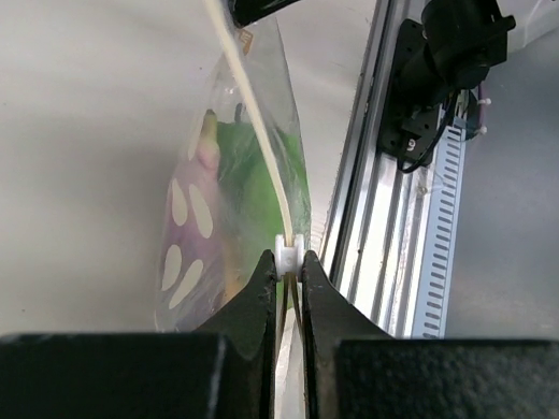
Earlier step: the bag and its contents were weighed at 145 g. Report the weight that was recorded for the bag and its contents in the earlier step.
The bag and its contents weighed 145 g.

At what distance from the camera does the small white slider at (288, 254) appear?
approx. 127 millimeters

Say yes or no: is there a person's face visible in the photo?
No

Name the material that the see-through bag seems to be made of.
Clear plastic

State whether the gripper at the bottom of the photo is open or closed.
Closed

Give me the range from the camera to the spot at pixel (528, 199).
approx. 527 millimeters

Who is nearer to the camera, the spot at pixel (165, 348) or the spot at pixel (171, 106)?
the spot at pixel (165, 348)

